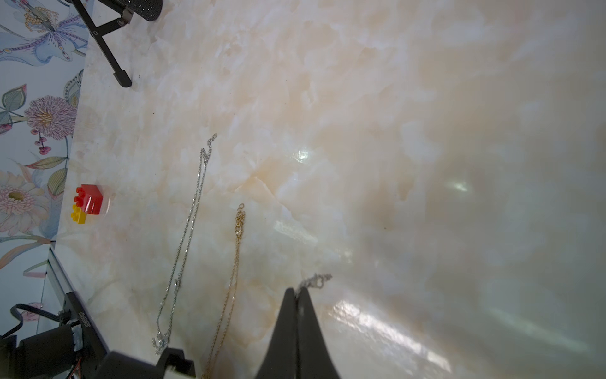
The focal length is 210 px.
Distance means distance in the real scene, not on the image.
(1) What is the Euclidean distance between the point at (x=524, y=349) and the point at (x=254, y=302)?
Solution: roughly 0.156 meters
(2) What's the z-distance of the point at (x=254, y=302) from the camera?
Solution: roughly 0.171 meters
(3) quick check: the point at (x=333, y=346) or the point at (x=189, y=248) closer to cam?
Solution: the point at (x=333, y=346)
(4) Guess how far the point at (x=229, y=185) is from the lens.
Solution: roughly 0.196 meters
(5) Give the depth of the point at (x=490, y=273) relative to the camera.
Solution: roughly 0.098 meters
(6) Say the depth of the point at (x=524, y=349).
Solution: roughly 0.091 meters
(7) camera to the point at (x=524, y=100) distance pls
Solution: roughly 0.096 meters
